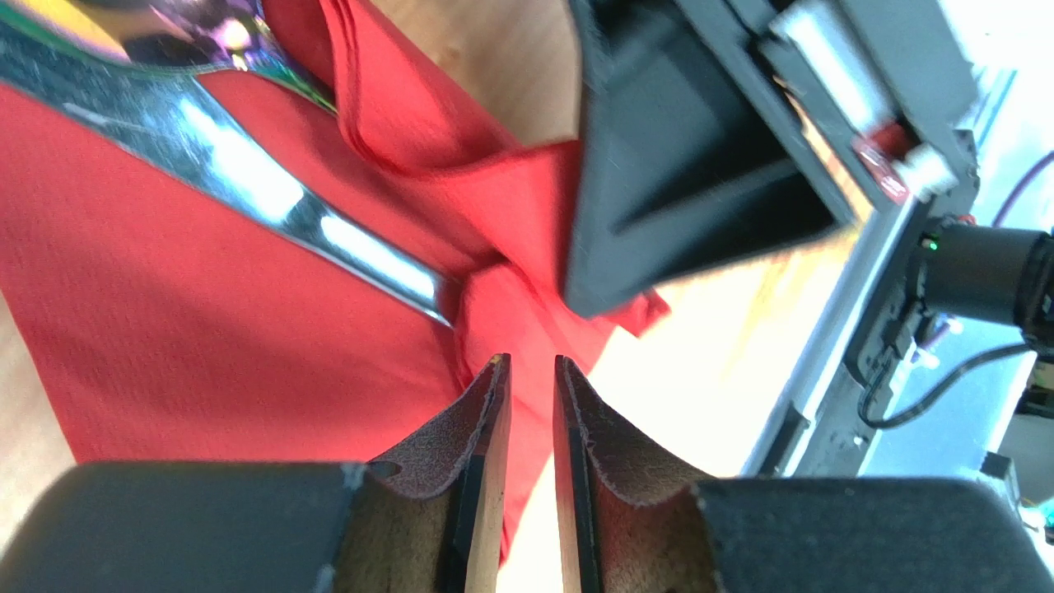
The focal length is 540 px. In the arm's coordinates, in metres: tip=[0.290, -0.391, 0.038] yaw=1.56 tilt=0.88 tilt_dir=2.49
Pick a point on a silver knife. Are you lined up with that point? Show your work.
Silver knife: at (155, 112)
Spot straight below the gripper: (483, 347)
Error right in the picture ≈ -0.080 m
Error up in the picture ≈ 0.064 m
Picture right, in the arm's axes = (cos(yaw), sin(yaw)) = (cos(1.56), sin(1.56)) = (0.011, 1.000)
Picture up, in the arm's axes = (-sin(yaw), cos(yaw)) = (-1.000, 0.011)
Move = error right × picture right + error up × picture up = -0.080 × (0.011, 1.000) + 0.064 × (-1.000, 0.011) = (-0.065, -0.079) m
Target = tip + move = (0.290, -0.391) + (-0.065, -0.079) = (0.225, -0.470) m
Length of the move = √((-0.065)² + (-0.079)²) = 0.102 m
Lined up (within 0.02 m)? 0.102 ≥ 0.02, so no
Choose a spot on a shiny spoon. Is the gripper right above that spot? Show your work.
Shiny spoon: at (155, 35)
Spot straight below the gripper: (483, 347)
Error right in the picture ≈ -0.078 m
Error up in the picture ≈ 0.079 m
Picture right, in the arm's axes = (cos(yaw), sin(yaw)) = (cos(1.56), sin(1.56)) = (0.011, 1.000)
Picture up, in the arm's axes = (-sin(yaw), cos(yaw)) = (-1.000, 0.011)
Move = error right × picture right + error up × picture up = -0.078 × (0.011, 1.000) + 0.079 × (-1.000, 0.011) = (-0.080, -0.077) m
Target = tip + move = (0.290, -0.391) + (-0.080, -0.077) = (0.210, -0.468) m
Length of the move = √((-0.080)² + (-0.077)²) = 0.111 m
Lined up (within 0.02 m)? 0.111 ≥ 0.02, so no
